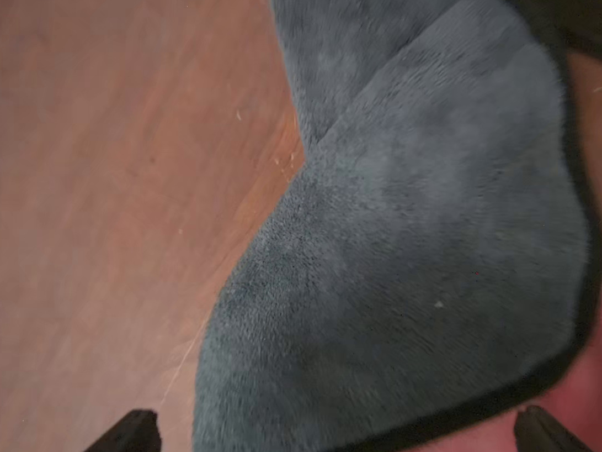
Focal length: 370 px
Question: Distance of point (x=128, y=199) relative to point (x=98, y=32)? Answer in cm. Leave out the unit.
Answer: 8.8

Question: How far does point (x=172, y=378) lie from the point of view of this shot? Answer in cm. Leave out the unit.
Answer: 17.9

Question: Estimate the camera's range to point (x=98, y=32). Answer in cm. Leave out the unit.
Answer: 21.1

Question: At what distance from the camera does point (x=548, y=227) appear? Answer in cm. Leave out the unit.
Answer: 13.0

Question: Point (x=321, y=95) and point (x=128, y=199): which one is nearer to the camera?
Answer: point (x=321, y=95)

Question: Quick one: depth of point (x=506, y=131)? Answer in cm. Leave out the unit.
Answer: 13.6

